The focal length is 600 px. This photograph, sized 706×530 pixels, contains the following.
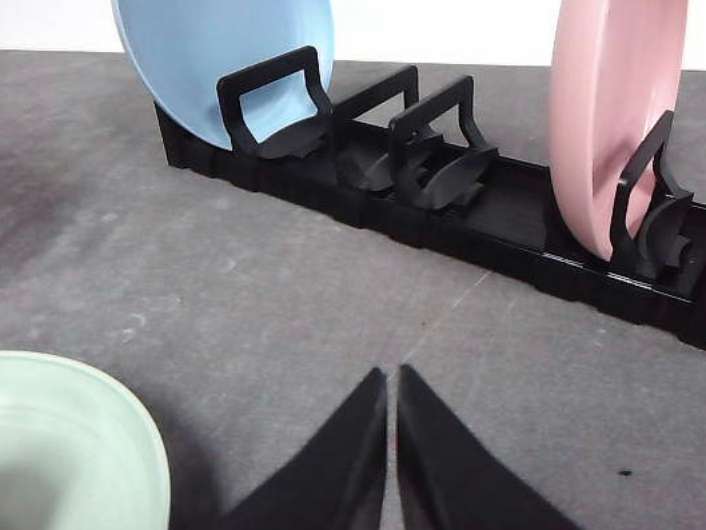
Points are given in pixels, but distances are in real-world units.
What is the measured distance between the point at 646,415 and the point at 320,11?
41.1 centimetres

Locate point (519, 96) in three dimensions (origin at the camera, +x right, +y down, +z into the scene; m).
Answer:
(0.168, -0.170, 0.595)

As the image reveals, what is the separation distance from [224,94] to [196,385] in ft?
0.732

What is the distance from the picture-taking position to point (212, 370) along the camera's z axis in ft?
0.982

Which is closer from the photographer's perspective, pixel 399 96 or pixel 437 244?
pixel 437 244

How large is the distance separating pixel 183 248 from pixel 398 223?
13.7 centimetres

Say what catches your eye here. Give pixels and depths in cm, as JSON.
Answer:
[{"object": "pink plate", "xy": [611, 72], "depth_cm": 34.7}, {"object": "blue plate", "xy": [219, 18], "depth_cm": 46.1}, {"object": "green plate", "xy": [72, 446], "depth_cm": 25.8}, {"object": "black rack", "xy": [485, 210], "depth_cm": 40.6}]

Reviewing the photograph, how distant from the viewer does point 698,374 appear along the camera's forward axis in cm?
28.0

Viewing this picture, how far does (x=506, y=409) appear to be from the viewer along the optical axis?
0.269 meters

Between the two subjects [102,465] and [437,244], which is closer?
[102,465]

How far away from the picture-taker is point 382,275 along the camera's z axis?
357 mm

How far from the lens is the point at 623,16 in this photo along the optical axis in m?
0.343

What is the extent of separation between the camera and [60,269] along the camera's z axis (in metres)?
0.377

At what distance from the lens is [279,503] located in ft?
0.250

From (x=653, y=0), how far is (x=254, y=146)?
11.20 inches

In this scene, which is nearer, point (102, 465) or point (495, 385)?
point (102, 465)

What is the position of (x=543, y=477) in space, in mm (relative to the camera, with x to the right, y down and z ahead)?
(76, 85, 240)

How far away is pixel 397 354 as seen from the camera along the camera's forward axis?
0.301 meters
